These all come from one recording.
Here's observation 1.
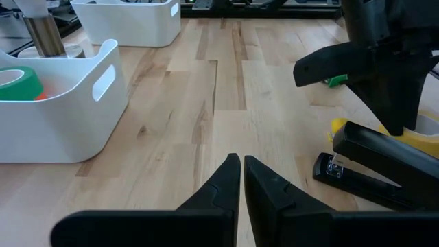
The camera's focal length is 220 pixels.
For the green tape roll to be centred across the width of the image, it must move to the right.
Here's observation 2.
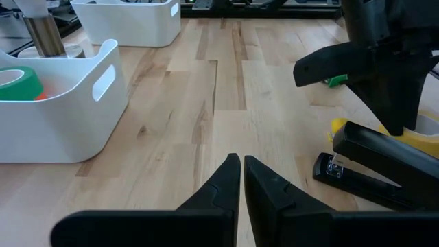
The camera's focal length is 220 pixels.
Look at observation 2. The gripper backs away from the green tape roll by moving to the right.
